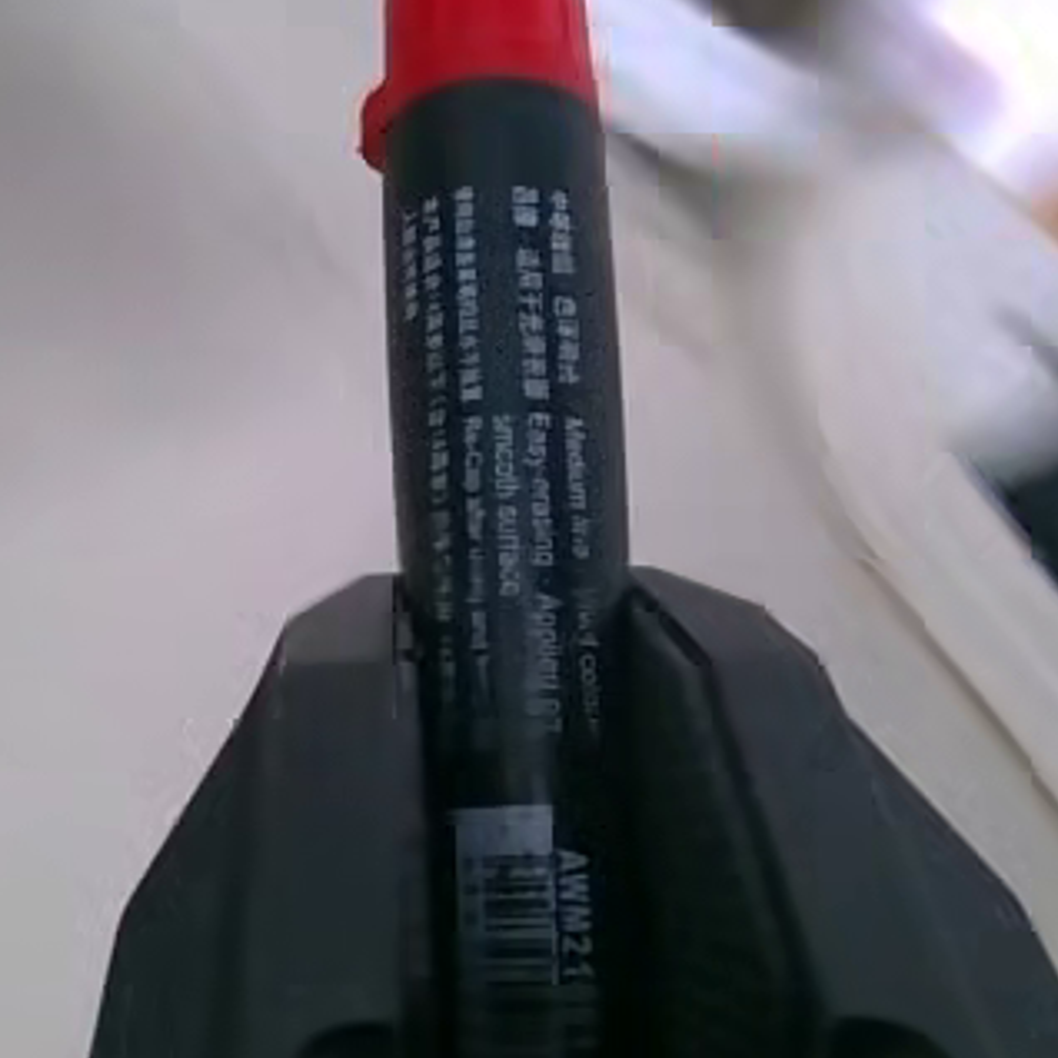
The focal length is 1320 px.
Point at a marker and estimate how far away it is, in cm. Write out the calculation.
Location: (484, 108)
Edge pixels: (401, 558), (624, 546)
Size in pixels = √((624 − 401)² + (558 − 546)²) = 223 px
Actual size ≈ 1.5 cm
Distance from the camera = focal length × actual size / size in pixels = 1320 × 1.5 / 223 = 8.9 cm
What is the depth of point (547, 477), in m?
0.086
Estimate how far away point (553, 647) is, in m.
0.082
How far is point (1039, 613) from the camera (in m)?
0.346
